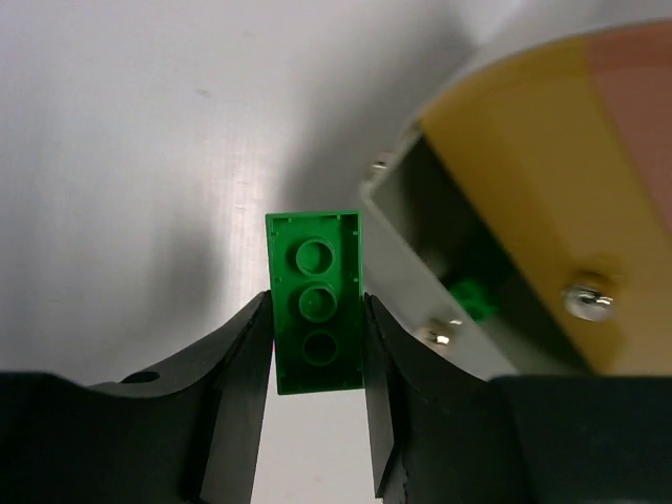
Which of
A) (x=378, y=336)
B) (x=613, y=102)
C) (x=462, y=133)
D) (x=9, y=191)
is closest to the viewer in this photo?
(x=378, y=336)

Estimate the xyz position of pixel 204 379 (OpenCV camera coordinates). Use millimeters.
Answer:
(-24, 22, 74)

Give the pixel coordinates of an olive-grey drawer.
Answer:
(404, 206)

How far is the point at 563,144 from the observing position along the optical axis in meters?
0.152

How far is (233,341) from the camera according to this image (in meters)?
0.097

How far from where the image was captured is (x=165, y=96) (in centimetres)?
23.6

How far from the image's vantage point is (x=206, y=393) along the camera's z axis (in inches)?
2.77

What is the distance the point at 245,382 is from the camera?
97mm

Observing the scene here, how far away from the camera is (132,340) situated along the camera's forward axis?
0.233m

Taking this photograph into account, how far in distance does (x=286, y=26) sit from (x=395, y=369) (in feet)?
0.830

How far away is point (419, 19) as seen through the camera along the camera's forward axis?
0.304 meters

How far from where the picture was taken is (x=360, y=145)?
0.943ft

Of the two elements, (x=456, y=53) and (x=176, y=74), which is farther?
(x=456, y=53)

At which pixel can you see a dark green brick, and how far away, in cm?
(315,257), 13.5 cm

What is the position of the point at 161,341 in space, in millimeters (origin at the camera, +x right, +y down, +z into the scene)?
(-102, 49, 239)

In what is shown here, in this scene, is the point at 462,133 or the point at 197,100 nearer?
the point at 462,133

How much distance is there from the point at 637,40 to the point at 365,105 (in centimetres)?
19.0

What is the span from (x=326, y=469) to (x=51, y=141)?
10.35 inches

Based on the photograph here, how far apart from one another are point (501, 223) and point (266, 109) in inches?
6.22
